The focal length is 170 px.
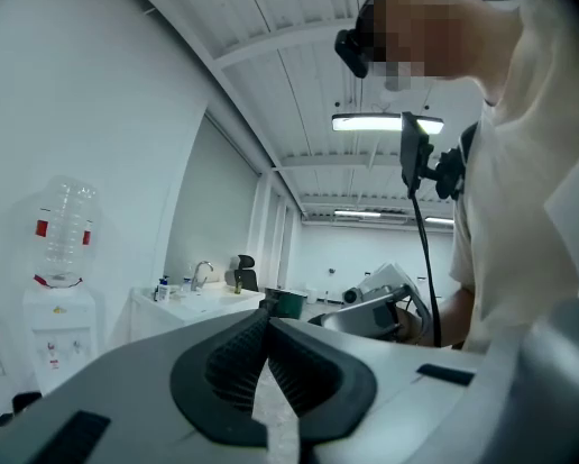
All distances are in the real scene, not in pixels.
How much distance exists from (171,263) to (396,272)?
5.111 ft

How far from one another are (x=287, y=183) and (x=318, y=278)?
275.2cm

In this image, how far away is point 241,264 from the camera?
6.821ft

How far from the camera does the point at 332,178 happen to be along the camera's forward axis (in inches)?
134.29

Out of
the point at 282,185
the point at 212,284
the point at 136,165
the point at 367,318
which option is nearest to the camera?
the point at 367,318

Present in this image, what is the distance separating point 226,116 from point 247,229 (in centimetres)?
161.5

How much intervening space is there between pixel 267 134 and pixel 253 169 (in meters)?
0.630

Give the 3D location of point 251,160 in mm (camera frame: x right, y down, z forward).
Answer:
(-564, -1123, 2471)

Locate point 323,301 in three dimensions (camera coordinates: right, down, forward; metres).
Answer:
(0.995, 1.957, 4.560)

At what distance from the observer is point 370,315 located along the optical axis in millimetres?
132

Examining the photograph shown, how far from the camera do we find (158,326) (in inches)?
26.38

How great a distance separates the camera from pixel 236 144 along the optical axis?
81.45 inches

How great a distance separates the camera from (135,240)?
804 millimetres

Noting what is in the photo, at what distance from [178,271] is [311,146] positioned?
2.494 m

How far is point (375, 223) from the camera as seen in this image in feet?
15.032

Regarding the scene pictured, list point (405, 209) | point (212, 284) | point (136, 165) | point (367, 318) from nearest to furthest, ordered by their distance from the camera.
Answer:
point (367, 318)
point (136, 165)
point (212, 284)
point (405, 209)

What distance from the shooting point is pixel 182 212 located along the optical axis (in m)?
1.340

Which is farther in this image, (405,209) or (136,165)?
(405,209)

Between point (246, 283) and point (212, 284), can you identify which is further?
point (246, 283)

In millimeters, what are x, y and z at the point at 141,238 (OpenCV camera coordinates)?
(-945, 36, 851)

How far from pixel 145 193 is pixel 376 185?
153.72 inches

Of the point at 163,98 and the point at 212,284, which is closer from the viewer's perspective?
the point at 163,98

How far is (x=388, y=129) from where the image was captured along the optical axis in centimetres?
155.9
